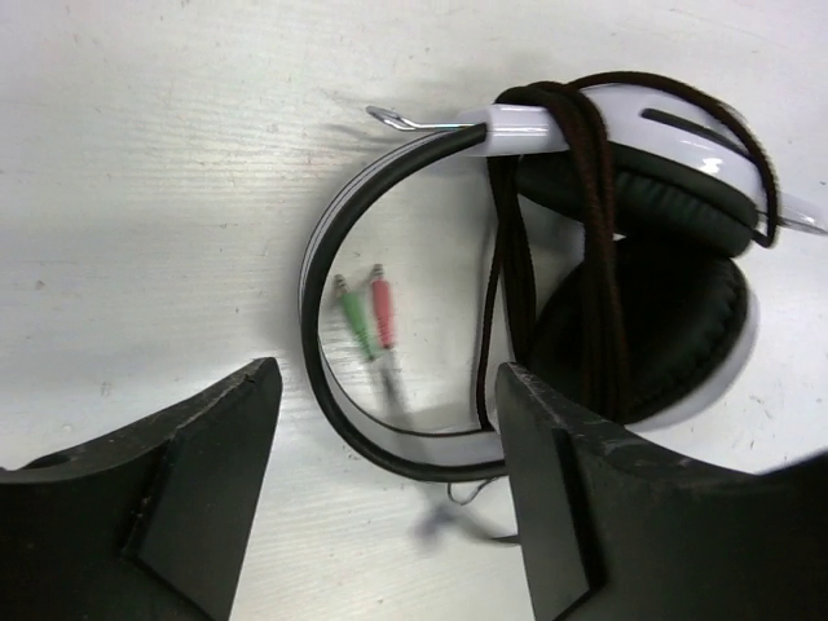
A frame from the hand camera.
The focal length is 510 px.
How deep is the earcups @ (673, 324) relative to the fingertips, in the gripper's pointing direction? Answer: 40 mm from the fingertips.
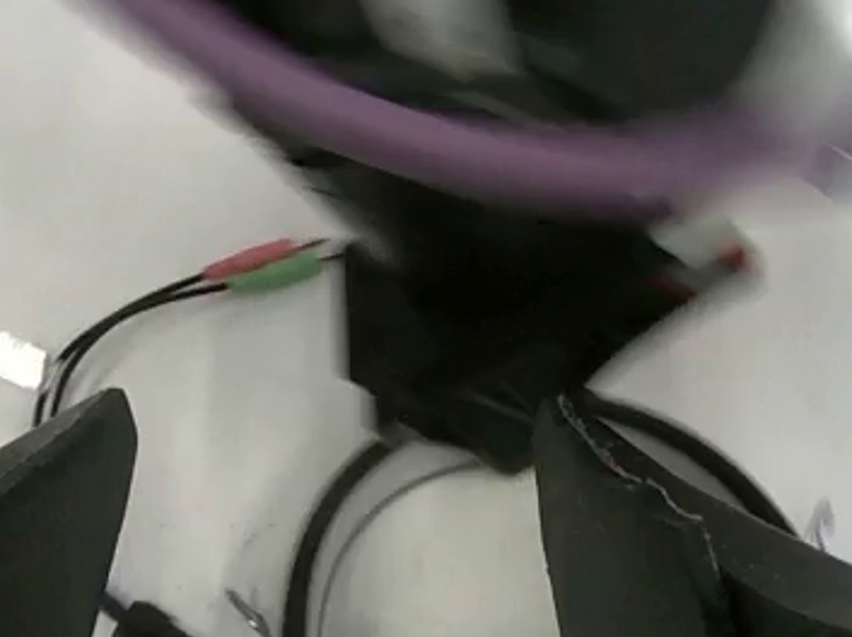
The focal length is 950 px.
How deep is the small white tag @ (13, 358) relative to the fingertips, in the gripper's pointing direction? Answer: 105 mm from the fingertips.
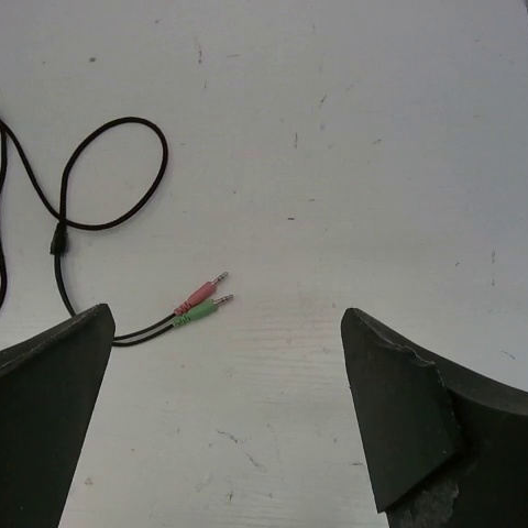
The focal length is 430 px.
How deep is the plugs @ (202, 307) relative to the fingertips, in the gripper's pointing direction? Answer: 96 mm from the fingertips.
